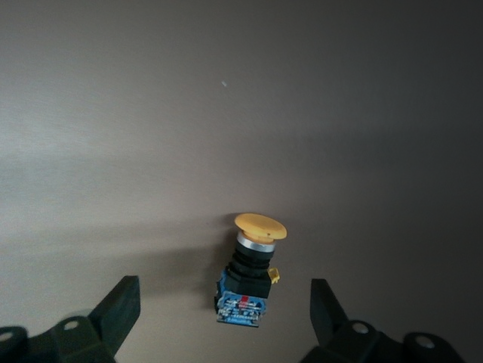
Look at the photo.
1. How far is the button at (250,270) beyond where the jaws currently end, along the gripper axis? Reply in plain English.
Roughly 0.045 m.
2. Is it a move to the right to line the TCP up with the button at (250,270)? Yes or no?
yes
